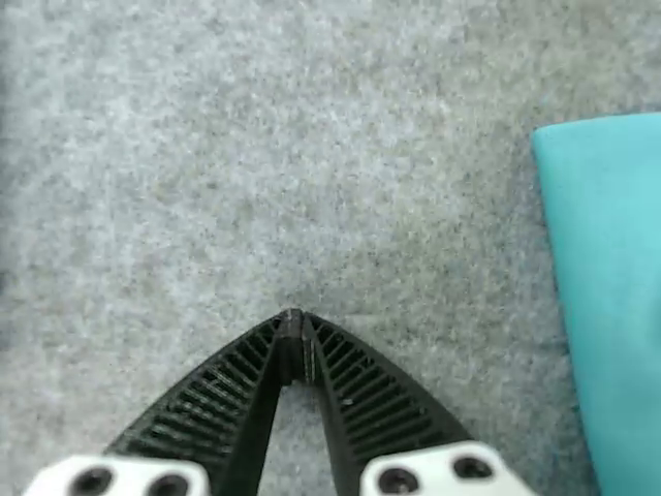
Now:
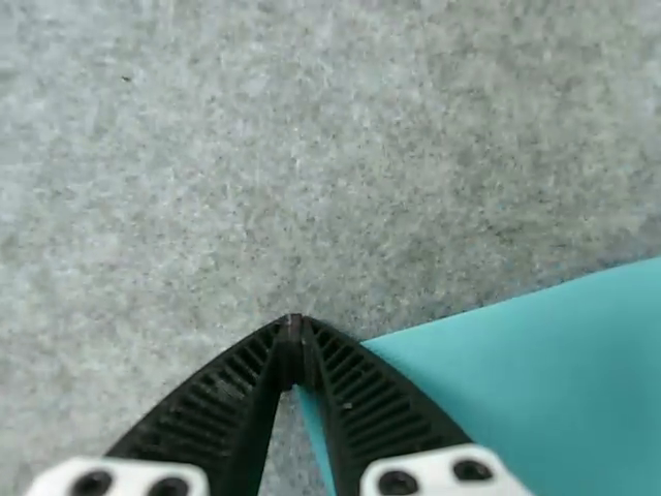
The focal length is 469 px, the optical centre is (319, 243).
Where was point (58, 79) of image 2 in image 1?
out of view
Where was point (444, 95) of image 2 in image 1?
out of view
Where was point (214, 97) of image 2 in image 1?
out of view
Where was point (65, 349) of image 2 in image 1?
[307, 96]
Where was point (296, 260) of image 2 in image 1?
[544, 44]
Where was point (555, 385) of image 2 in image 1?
out of view
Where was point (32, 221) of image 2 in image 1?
out of view
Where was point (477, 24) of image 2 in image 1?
out of view
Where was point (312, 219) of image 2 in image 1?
[565, 7]
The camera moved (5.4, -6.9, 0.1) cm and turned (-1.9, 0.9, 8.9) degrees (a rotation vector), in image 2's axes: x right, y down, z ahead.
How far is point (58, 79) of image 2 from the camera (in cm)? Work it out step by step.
Match in image 1: out of view, so can't triangulate
Depth ~ 12.2 cm
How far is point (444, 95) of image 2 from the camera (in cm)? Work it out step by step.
Match in image 1: out of view, so can't triangulate
Depth ~ 12.2 cm
